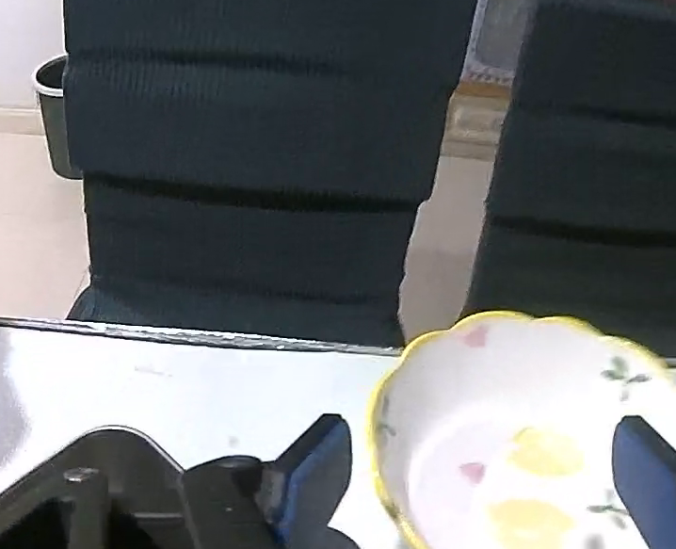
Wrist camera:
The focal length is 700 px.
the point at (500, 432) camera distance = 29.9cm
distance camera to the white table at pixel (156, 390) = 31.2cm
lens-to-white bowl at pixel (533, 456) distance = 29.1cm
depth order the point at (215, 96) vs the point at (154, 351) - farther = the point at (215, 96)
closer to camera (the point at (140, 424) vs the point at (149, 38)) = the point at (140, 424)
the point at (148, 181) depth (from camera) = 69.4cm
